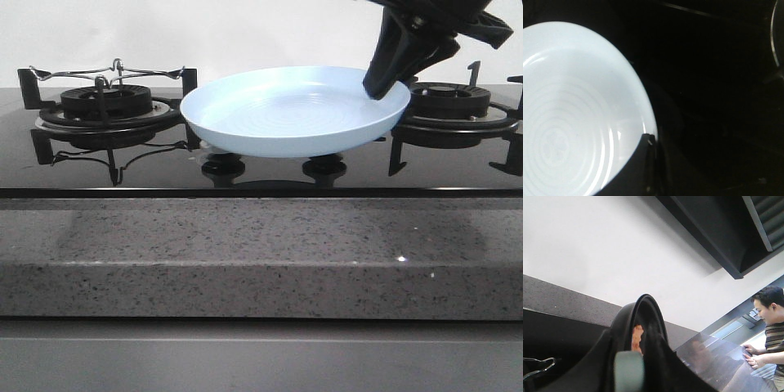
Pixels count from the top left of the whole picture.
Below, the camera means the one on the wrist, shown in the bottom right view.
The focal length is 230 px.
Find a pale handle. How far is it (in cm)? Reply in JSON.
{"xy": [629, 381], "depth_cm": 8.7}
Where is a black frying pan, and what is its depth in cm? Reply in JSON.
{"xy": [645, 320], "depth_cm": 24.5}
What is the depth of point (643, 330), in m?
0.240
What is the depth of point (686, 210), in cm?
43.2
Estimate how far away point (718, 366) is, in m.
1.063
